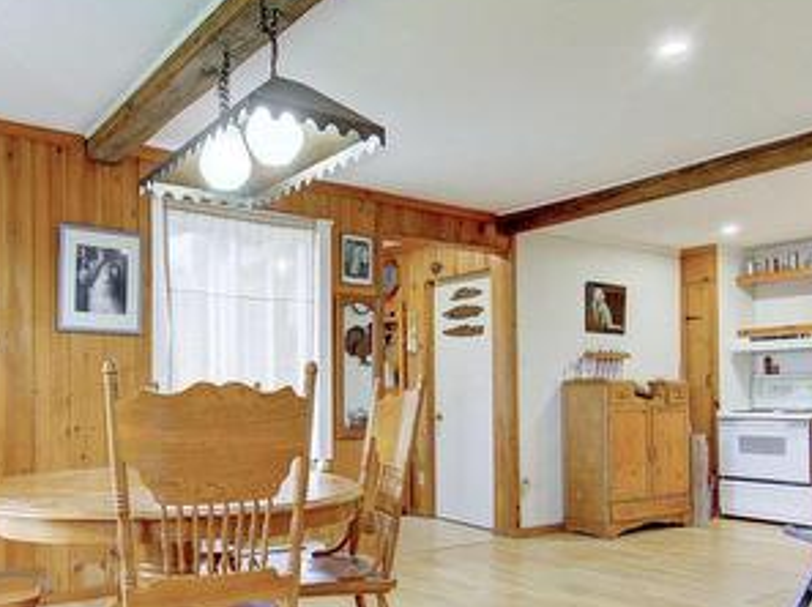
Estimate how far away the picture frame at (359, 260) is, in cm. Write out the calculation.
Edge pixels: (356, 235), (356, 285)
Actual span ~ 32.7 cm
Span in the image = 285 - 235 = 50 px
Focal length ~ 750 px
Depth = focal length * actual span / span in the image = 750 * 32.7 / 50 = 490.5 cm
